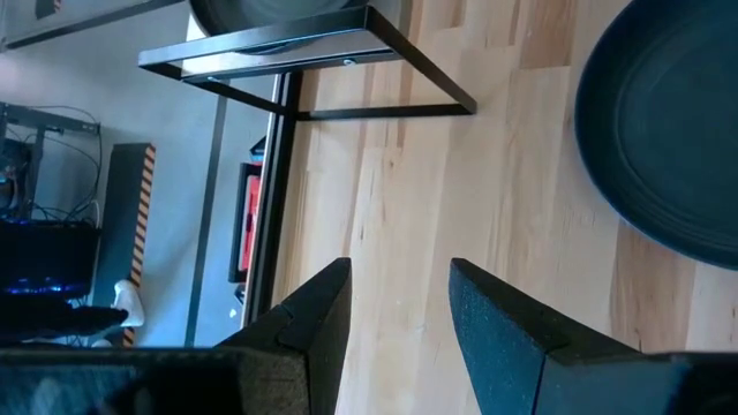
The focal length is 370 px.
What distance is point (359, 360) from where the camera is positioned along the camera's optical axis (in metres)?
0.363

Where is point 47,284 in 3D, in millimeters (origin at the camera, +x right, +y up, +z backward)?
(-1948, -444, -2222)

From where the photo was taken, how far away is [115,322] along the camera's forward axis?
205.8 cm

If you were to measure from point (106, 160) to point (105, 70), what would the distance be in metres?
0.667

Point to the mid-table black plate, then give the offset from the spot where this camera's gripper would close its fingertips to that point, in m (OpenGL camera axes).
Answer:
(669, 127), offset (0.188, 0.074, -0.136)

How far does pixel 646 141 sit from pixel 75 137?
10.604 feet

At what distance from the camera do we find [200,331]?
5.993ft

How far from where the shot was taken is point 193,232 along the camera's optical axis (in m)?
1.917

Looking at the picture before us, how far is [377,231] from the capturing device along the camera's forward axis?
36.4 centimetres

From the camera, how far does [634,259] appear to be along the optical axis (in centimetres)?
25.6

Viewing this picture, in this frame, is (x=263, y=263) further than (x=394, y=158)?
Yes

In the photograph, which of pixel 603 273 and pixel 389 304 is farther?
pixel 389 304

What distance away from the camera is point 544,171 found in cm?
29.1

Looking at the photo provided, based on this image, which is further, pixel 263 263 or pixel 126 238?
pixel 126 238

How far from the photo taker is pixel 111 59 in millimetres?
2558

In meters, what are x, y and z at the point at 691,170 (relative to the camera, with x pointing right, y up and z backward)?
(0.205, 0.026, -0.237)

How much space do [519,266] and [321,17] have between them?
9.00 inches

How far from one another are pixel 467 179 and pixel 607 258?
12.0 centimetres
